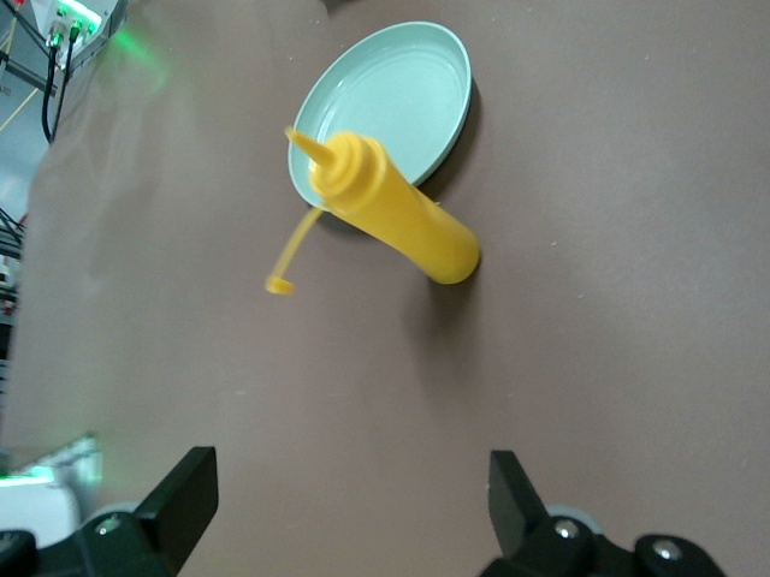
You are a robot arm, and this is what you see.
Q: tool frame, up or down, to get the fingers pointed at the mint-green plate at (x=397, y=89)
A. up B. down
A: A.
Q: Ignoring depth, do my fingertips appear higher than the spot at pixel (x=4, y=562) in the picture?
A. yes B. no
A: A.
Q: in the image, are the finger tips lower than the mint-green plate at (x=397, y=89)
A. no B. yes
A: B.
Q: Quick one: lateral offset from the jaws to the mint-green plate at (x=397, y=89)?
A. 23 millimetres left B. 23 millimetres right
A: B.
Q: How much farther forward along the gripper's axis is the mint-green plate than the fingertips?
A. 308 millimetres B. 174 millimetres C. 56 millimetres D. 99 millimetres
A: A.
